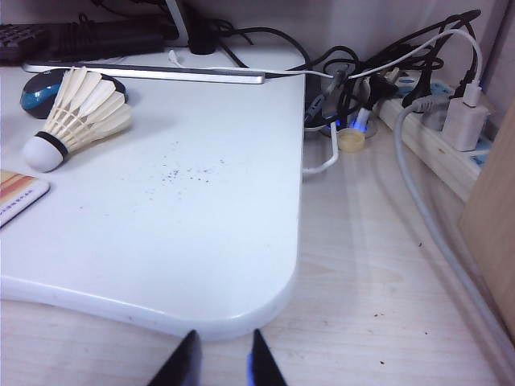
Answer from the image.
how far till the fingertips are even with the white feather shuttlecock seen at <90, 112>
22.2 cm
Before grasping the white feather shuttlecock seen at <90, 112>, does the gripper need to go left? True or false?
true
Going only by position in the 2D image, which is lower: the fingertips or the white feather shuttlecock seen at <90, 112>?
the fingertips
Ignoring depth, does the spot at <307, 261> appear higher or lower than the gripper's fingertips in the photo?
higher
